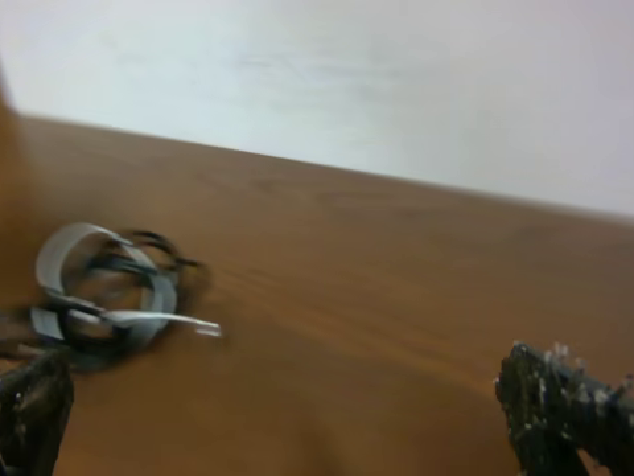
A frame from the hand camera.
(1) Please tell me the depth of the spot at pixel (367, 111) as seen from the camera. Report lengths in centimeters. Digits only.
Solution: 63.2
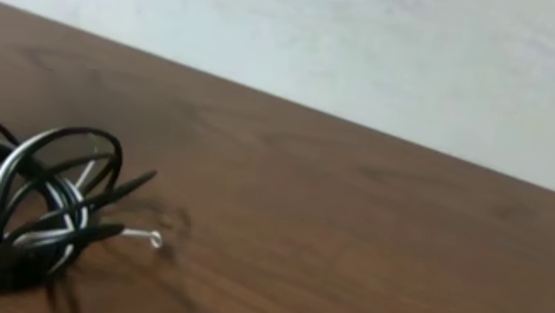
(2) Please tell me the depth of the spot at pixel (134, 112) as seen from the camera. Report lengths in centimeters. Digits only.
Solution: 59.2
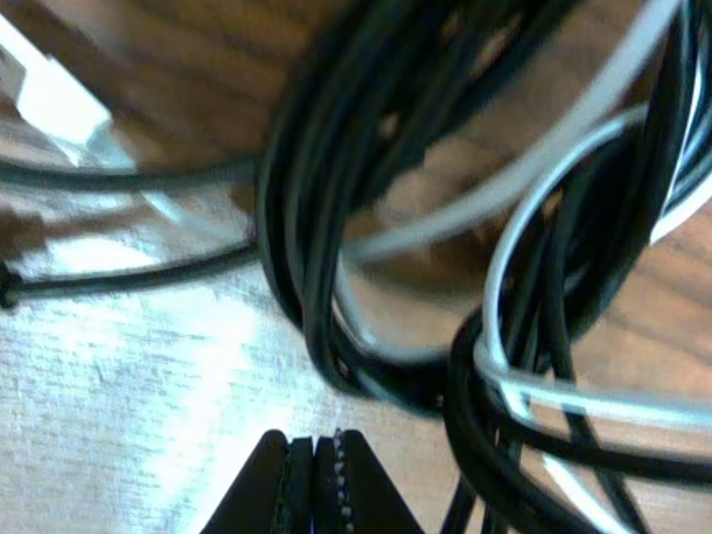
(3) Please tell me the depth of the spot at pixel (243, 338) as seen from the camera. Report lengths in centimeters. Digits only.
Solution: 12.8
